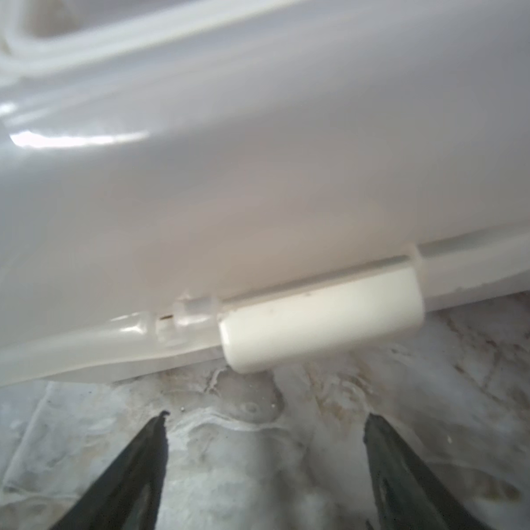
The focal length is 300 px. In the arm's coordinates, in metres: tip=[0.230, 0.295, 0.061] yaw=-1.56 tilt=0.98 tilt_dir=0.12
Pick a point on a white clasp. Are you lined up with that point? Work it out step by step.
White clasp: pixel (323, 321)
Where the gripper would land if lowered vertically: (283, 435)
Offset right in the picture: about 0.018 m
Offset up in the picture: about 0.021 m
Picture right, in the arm's axes = (cos(yaw), sin(yaw)) = (cos(-1.56), sin(-1.56)) = (0.011, -1.000)
Picture up, in the arm's axes = (-sin(yaw), cos(yaw)) = (1.000, 0.011)
Move = offset right * picture right + offset up * picture up = 0.018 * (0.011, -1.000) + 0.021 * (1.000, 0.011) = (0.021, -0.018) m
New position = tip + move = (0.230, 0.295) + (0.021, -0.018) = (0.251, 0.277) m
Length of the move = sqrt(0.021^2 + (-0.018)^2) = 0.028 m
Lined up (within 0.02 m)? 0.028 >= 0.02, so no
